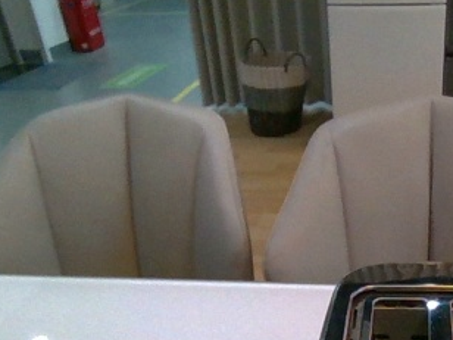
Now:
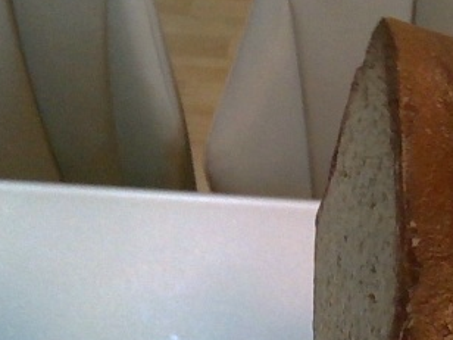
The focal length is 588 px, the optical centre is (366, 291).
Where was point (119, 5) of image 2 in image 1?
[208, 157]
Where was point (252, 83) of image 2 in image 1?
[303, 201]
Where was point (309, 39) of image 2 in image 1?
[348, 172]
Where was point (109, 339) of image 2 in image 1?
out of view
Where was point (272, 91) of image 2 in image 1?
[319, 208]
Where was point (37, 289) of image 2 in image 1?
out of view
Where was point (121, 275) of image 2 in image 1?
[189, 334]
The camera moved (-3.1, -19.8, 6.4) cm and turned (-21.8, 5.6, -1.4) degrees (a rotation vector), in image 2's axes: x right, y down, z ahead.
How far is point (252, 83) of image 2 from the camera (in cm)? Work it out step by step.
Same point in image 1: (303, 201)
Lens distortion: small
With the camera's turn undone = (303, 201) rotated by (21.8, -5.6, 1.4) degrees = (235, -62)
Disparity in y = -62 − 83 = -145 px
Pixels from centre = -62 − 291 = -353 px
Depth = (focal length × move down − pixels from centre × move ahead) / disparity = (588 × (-19.8) − (-353) × 6.4) / (-145) = (-11642.4 − (-2259.2)) / (-145) = -9383.2 / (-145) = 64.7 cm
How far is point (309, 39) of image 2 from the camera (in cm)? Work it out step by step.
Same point in image 1: (348, 172)
Lens distortion: small
With the camera's turn undone = (348, 172) rotated by (21.8, -5.6, 1.4) degrees = (288, -98)
Disparity in y = -98 − 39 = -137 px
Pixels from centre = -98 − 291 = -389 px
Depth = (focal length × move down − pixels from centre × move ahead) / disparity = (588 × (-19.8) − (-389) × 6.4) / (-137) = (-11642.4 − (-2489.6)) / (-137) = -9152.8 / (-137) = 66.8 cm
